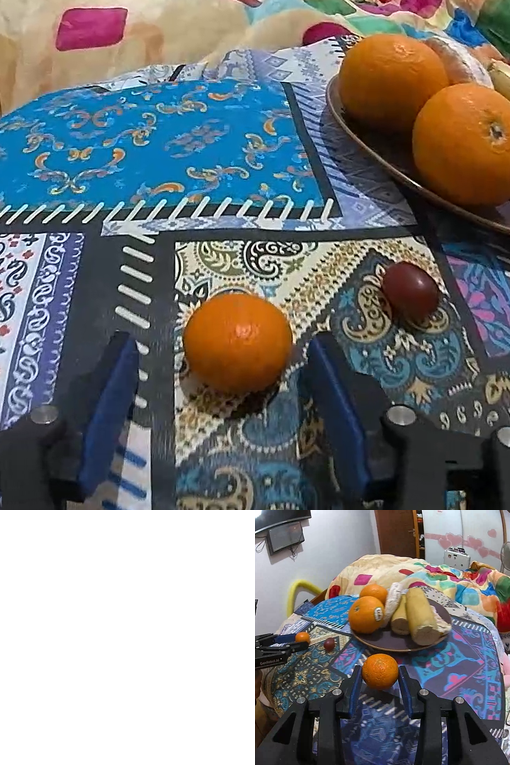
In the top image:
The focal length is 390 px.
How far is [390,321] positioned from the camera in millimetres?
144

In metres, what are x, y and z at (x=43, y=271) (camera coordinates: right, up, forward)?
(-0.086, -0.007, 0.141)

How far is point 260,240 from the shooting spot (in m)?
0.17

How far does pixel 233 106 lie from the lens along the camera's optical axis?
0.23 meters

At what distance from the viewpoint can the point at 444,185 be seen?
0.522 ft

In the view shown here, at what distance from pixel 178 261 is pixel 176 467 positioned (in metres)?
0.08

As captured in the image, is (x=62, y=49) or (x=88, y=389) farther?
(x=62, y=49)

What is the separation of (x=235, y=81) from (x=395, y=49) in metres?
0.12

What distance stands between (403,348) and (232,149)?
5.30 inches

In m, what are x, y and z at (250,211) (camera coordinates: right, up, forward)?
(-0.002, 0.020, 0.175)

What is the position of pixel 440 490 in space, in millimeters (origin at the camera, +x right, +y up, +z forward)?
(35, -43, 56)

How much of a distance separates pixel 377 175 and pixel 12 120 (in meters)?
0.24

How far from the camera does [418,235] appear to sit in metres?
0.18

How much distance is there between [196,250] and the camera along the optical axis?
0.16 metres

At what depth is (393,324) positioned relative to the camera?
0.469 ft

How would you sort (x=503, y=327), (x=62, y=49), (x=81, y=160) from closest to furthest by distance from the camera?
(x=503, y=327) → (x=81, y=160) → (x=62, y=49)

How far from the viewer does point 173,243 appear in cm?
15.9

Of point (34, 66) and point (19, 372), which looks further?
point (34, 66)

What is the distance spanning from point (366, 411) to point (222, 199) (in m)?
0.12

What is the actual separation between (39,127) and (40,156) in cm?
3.4

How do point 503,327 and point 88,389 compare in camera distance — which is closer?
point 88,389

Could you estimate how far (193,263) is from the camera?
15.3 centimetres

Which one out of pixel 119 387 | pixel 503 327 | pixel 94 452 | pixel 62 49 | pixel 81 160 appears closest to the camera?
pixel 94 452
